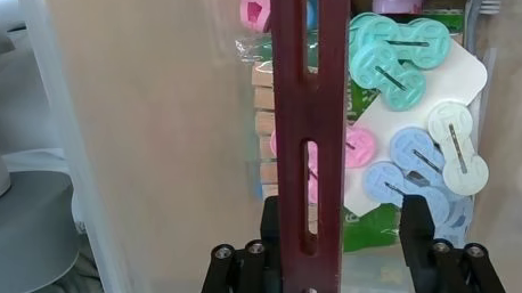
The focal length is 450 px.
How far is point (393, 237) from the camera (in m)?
0.295
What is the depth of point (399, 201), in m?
0.256
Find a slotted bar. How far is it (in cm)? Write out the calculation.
Position in the image: (308, 103)
Edge pixels: (275, 103), (344, 103)
Span in pixels = 344 - 275 = 69 px
True span ≈ 1.7 cm
Distance = focal length × true span / span in pixels = 450 × 1.7 / 69 = 11.1 cm
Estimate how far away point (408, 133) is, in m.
0.247
